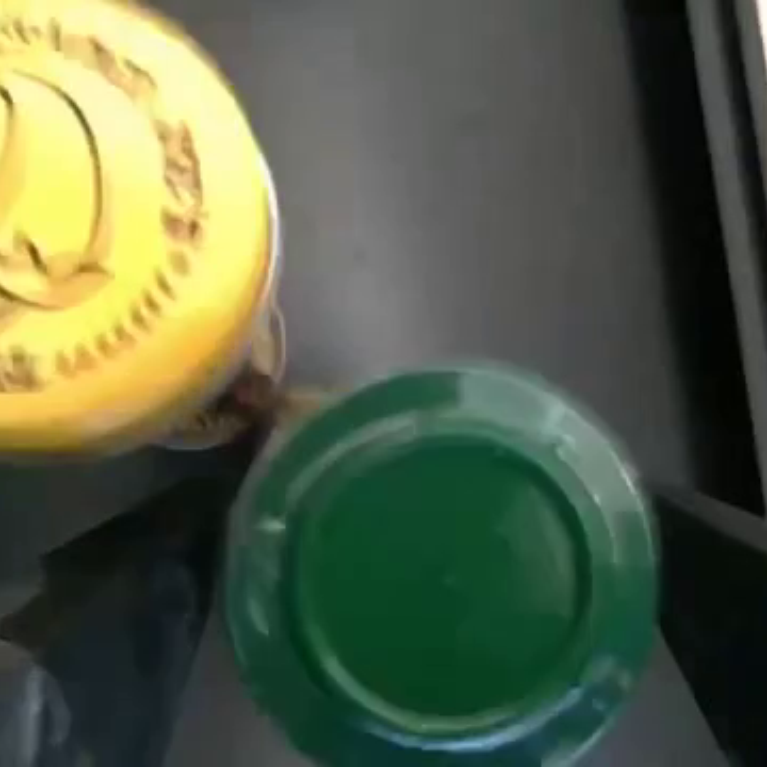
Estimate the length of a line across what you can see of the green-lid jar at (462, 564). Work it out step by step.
True span ≈ 4.7 cm
Edge pixels: (224, 564), (659, 564)
Span in pixels = 659 - 224 = 435 px
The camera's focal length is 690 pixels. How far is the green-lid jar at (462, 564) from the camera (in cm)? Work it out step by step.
Depth = focal length · true span / span in pixels = 690 · 4.7 / 435 = 7.5 cm
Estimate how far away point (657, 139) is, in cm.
19.4
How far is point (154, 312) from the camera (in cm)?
6.3
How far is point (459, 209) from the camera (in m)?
0.190
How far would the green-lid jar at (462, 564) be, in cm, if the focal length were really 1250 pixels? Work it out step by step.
Depth = focal length · true span / span in pixels = 1250 · 4.7 / 435 = 13.5 cm
